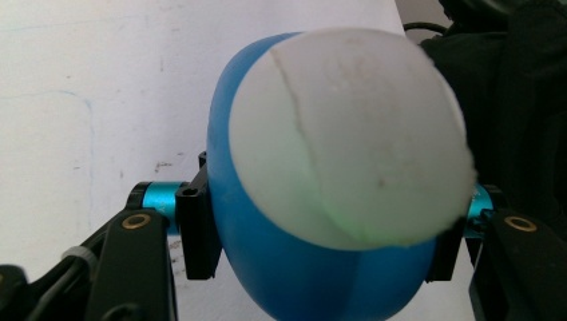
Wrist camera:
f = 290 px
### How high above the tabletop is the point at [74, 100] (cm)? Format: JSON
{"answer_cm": 0.0}

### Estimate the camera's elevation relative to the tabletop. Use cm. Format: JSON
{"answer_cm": 24.2}

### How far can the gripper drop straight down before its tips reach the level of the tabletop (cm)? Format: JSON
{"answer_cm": 13.0}

